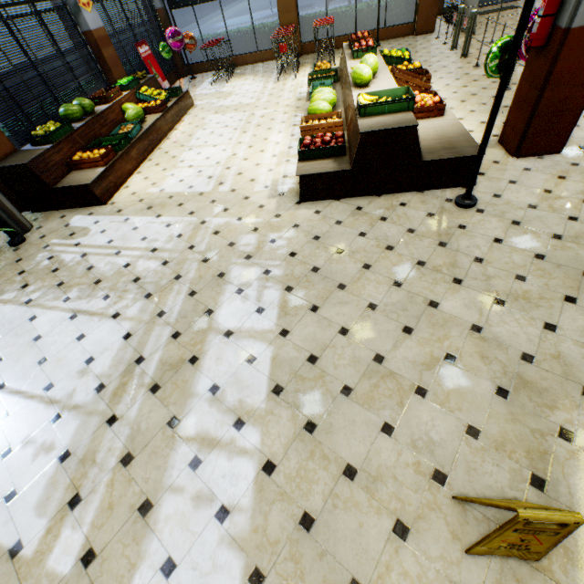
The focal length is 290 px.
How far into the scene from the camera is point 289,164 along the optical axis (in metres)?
5.70

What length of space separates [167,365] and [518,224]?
4470 millimetres

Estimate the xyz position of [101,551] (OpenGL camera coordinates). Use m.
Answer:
(-1.37, -1.87, -2.11)

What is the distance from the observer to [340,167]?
14.2 ft

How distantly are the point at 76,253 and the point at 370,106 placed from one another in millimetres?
5087

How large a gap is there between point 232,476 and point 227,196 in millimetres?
4383

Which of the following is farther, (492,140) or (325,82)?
(325,82)

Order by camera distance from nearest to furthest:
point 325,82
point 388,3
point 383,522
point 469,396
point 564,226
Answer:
point 383,522
point 469,396
point 564,226
point 325,82
point 388,3

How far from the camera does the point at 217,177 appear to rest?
582 cm

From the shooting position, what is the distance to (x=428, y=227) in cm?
386

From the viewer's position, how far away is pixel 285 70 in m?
10.4

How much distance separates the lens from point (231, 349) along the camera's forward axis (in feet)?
10.1

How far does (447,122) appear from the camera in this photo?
15.7ft

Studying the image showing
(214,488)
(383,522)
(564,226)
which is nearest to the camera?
(383,522)

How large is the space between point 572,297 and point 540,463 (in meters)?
1.73

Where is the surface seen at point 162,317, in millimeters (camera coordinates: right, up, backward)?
(-1565, -304, -3539)

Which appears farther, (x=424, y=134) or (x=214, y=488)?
(x=424, y=134)

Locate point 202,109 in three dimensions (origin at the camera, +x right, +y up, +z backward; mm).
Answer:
(-2828, 5757, -9188)

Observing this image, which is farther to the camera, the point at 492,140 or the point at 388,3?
the point at 388,3

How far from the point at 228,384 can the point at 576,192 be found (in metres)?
5.00

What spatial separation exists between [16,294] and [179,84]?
38.2 ft

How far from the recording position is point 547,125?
13.9ft

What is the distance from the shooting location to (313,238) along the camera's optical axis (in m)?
4.08
